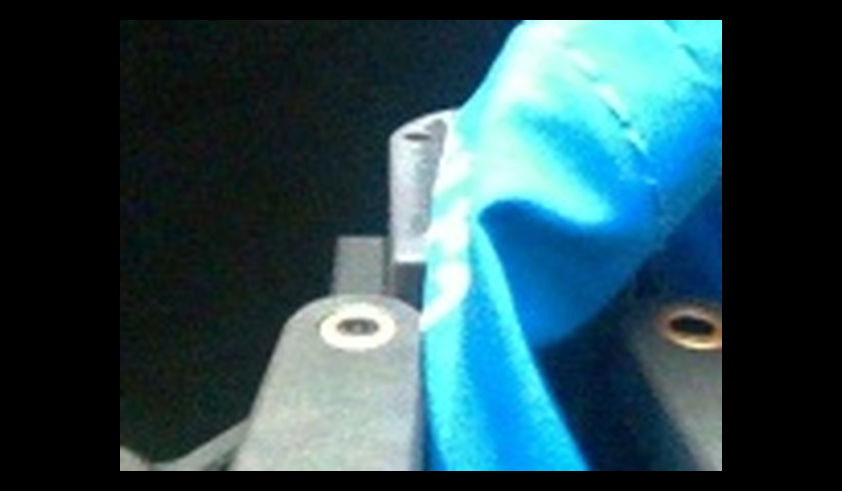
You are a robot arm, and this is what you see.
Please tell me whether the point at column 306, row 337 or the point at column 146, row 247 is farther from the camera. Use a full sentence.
Comparing the point at column 146, row 247 and the point at column 306, row 337, the more distant object is the point at column 146, row 247.
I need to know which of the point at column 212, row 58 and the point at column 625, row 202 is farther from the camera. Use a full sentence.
Between the point at column 212, row 58 and the point at column 625, row 202, the greater distance from the camera belongs to the point at column 212, row 58.
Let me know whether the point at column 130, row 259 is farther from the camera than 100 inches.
No.
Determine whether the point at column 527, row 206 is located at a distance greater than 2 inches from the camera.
Yes.
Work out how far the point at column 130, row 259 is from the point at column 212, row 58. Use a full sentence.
Between the point at column 130, row 259 and the point at column 212, row 58, the distance is 13.7 inches.
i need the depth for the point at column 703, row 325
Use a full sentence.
The picture puts the point at column 703, row 325 at a depth of 3.2 inches.
